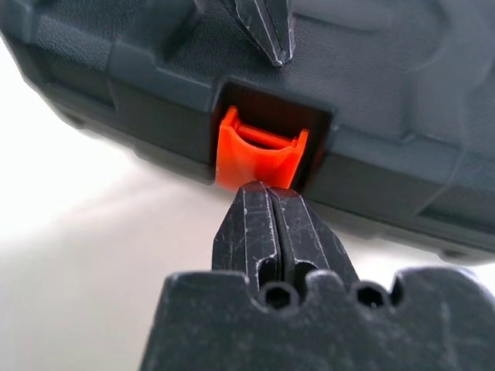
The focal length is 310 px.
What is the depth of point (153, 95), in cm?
9.6
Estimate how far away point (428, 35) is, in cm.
11.5
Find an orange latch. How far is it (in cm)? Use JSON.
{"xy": [259, 154], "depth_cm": 8.8}
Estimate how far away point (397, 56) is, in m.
0.108
